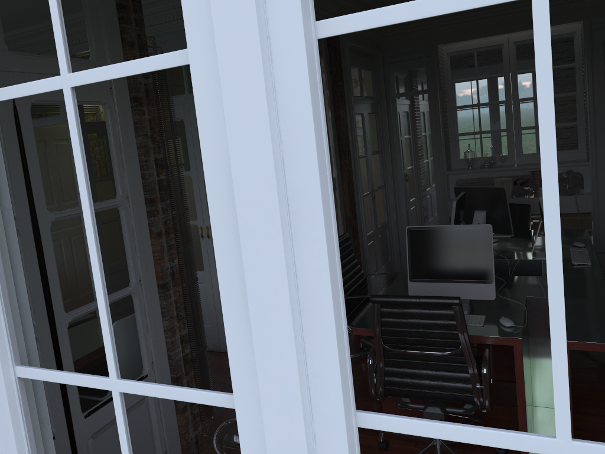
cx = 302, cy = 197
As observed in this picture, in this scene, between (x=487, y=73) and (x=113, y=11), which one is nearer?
(x=113, y=11)

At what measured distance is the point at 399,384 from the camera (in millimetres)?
2644

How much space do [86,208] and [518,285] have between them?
3.00m

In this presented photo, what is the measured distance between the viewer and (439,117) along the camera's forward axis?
607cm

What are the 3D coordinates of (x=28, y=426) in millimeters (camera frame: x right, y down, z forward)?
(-572, 477, 1092)

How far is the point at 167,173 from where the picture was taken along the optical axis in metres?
2.77

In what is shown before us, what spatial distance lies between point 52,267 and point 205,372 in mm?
1177

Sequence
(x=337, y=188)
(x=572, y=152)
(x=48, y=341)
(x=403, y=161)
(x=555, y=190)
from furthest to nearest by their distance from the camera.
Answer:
(x=403, y=161), (x=572, y=152), (x=337, y=188), (x=48, y=341), (x=555, y=190)

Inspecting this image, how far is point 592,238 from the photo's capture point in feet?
19.3

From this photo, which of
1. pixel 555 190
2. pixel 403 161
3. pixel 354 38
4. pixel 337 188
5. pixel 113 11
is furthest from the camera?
pixel 403 161

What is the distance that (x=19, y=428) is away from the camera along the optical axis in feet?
3.53

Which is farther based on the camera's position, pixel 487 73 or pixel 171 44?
pixel 487 73

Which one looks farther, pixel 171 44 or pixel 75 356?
pixel 171 44

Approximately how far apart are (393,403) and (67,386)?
1972 mm

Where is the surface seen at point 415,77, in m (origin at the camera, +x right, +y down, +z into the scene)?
(1.33, -1.41, 6.17)

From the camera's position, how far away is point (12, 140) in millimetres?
2005

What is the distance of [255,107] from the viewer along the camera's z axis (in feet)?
2.30

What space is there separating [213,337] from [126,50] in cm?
286

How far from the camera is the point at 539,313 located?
307cm

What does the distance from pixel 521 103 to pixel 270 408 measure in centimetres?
601

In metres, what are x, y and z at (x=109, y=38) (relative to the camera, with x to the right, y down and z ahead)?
(-0.91, -0.75, 2.46)

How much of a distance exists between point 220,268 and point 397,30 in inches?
228

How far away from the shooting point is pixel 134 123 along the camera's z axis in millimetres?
2606
